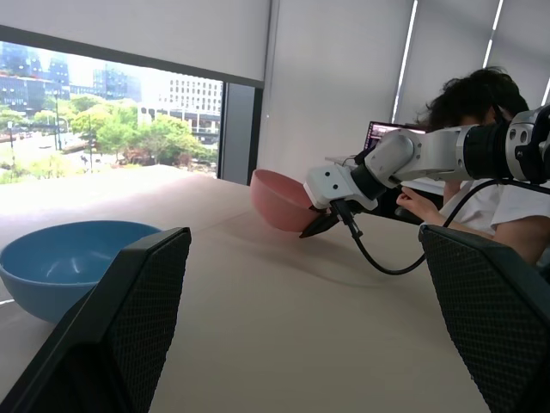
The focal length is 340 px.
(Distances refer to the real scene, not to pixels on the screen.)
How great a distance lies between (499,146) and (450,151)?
4.6 centimetres

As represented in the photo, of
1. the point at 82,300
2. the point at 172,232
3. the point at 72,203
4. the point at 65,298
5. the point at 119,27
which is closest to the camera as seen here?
the point at 82,300

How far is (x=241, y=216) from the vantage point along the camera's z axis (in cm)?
57.4

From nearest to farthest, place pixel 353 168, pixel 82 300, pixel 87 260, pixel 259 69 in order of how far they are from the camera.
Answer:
pixel 82 300
pixel 87 260
pixel 353 168
pixel 259 69

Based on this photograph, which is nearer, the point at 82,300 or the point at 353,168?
the point at 82,300

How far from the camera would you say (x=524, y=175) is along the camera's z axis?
1.018 ft

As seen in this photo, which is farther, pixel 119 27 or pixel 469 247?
pixel 119 27

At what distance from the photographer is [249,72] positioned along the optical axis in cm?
141.1

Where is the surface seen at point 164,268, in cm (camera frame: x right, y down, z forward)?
(-2.6, 1.4, 8.1)

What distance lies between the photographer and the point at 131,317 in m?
0.064

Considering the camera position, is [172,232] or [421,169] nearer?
[172,232]

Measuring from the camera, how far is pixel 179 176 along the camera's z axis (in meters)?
0.794

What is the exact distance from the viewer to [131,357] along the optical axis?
2.54 inches

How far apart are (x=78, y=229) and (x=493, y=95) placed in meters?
0.980

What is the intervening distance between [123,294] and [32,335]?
26.5 cm

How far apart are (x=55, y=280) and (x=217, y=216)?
28.4 centimetres

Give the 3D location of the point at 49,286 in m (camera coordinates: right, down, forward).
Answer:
(-0.159, 0.056, 0.238)

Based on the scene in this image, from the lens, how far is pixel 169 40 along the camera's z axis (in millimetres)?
1014

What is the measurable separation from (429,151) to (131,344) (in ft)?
1.208

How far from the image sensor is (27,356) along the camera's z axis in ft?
0.784

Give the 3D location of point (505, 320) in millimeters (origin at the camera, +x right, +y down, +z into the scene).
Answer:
(45, 22, 66)

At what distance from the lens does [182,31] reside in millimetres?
1055

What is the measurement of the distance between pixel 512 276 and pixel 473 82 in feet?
3.338
